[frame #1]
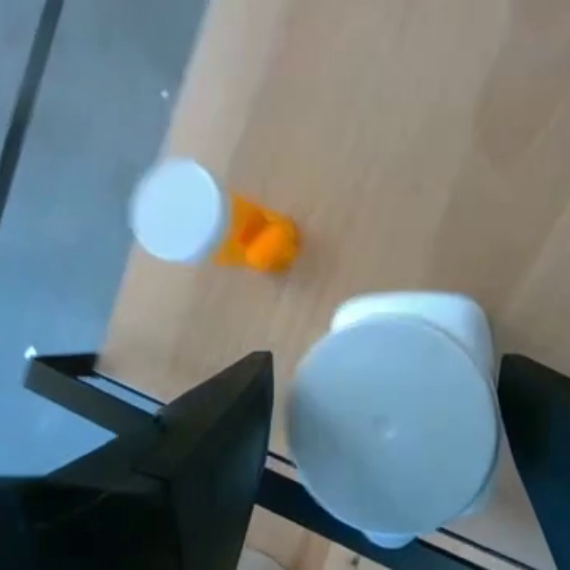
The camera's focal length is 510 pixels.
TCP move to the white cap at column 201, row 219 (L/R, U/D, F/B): left by 0.048m, up by 0.027m and forward by 0.033m
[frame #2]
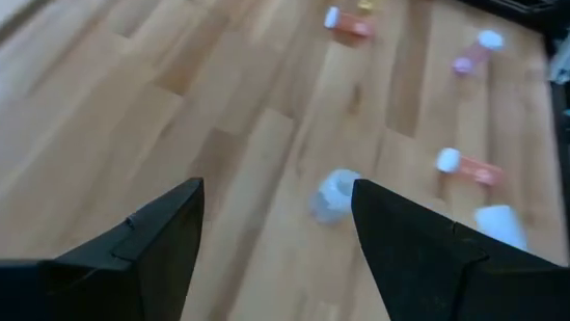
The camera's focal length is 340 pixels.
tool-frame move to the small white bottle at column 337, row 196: right by 0.058m, down by 0.088m and forward by 0.152m
